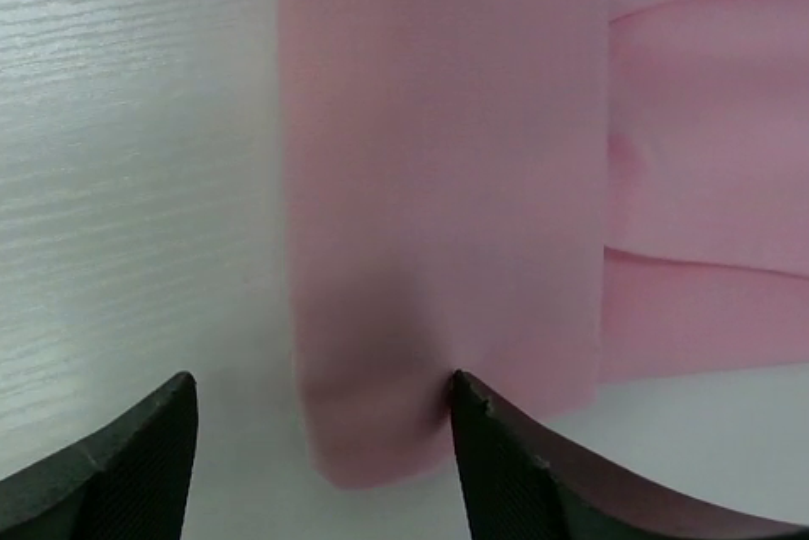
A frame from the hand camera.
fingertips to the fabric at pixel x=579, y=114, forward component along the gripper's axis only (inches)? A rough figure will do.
3
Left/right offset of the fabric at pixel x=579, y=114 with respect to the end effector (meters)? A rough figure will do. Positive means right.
0.07
